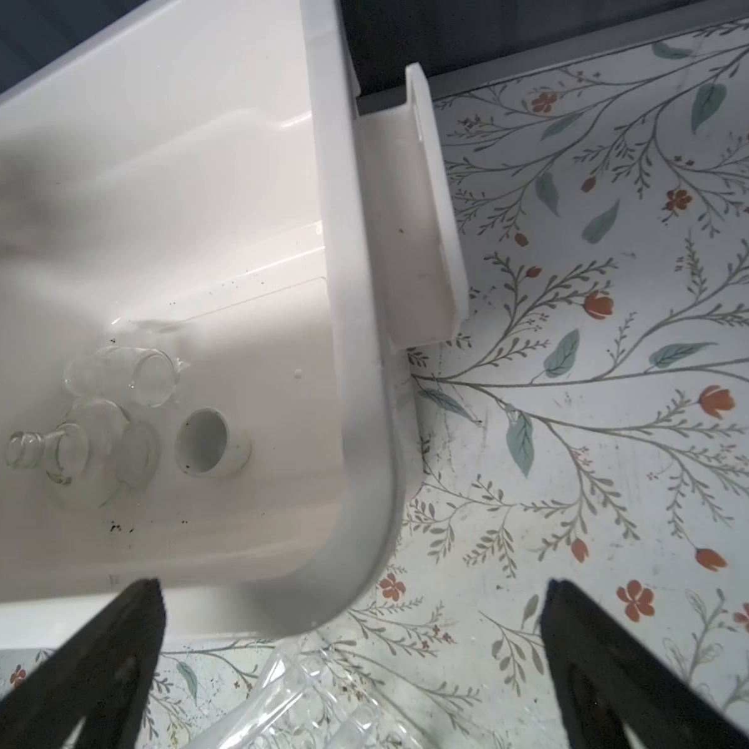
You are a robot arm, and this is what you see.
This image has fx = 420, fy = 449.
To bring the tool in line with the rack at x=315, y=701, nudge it left.
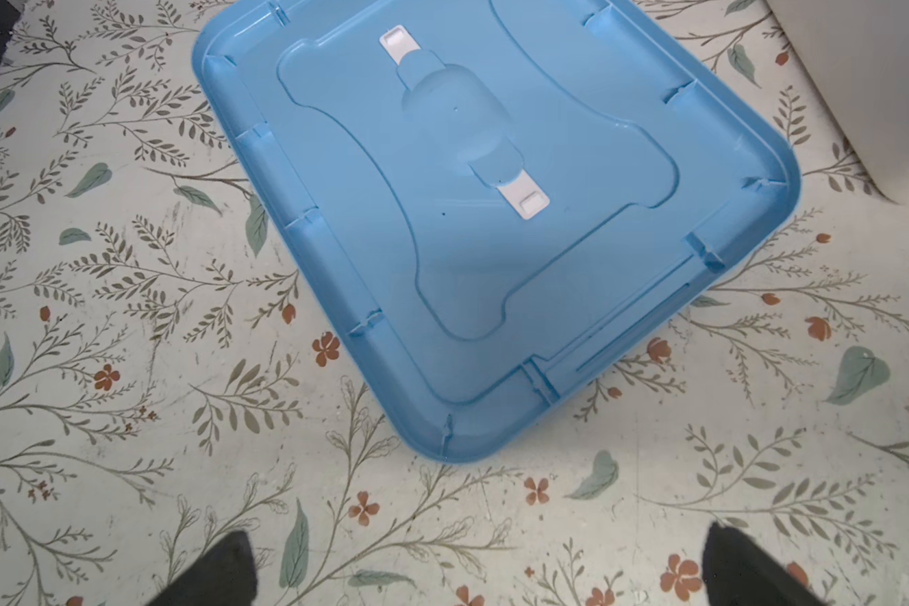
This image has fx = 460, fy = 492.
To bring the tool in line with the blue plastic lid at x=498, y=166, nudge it right.
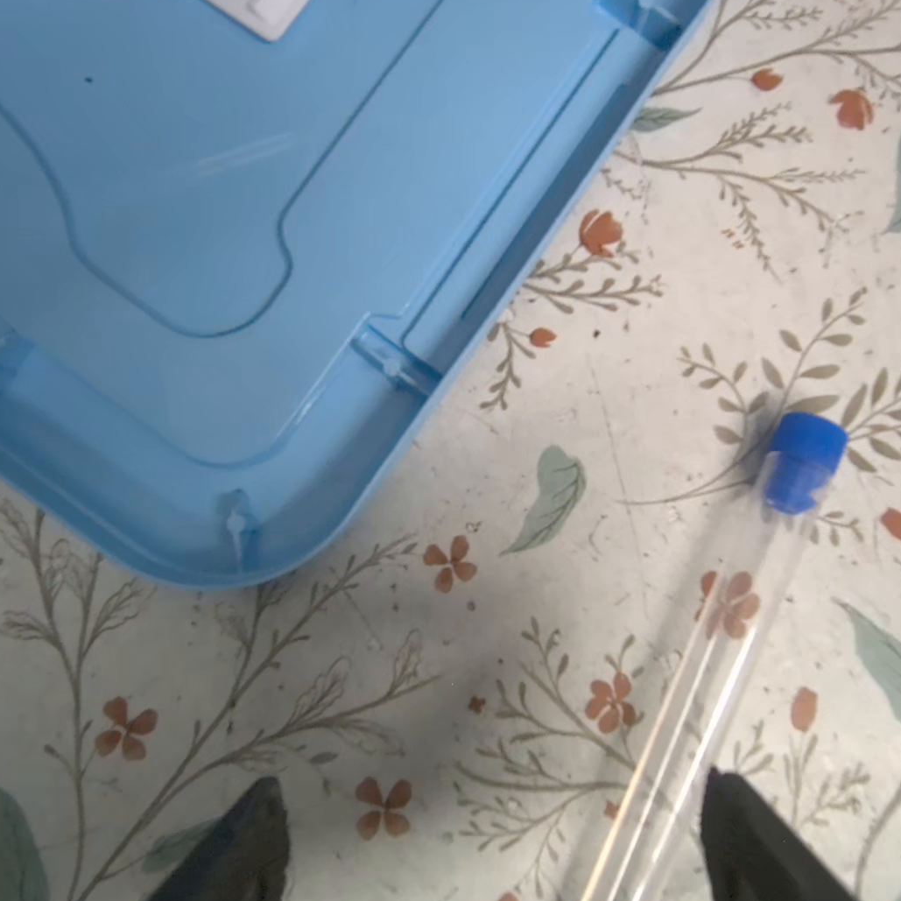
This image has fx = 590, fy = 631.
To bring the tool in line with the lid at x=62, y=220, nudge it left.
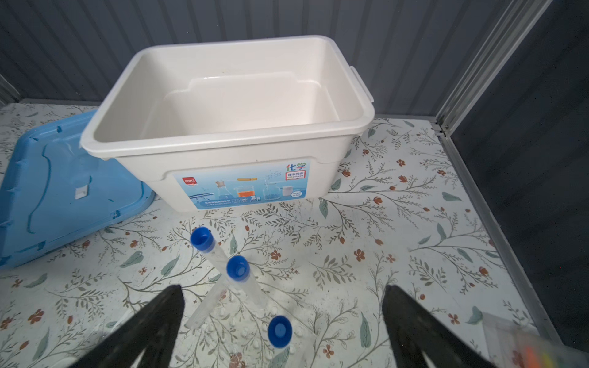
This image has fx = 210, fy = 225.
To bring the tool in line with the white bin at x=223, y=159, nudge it left.
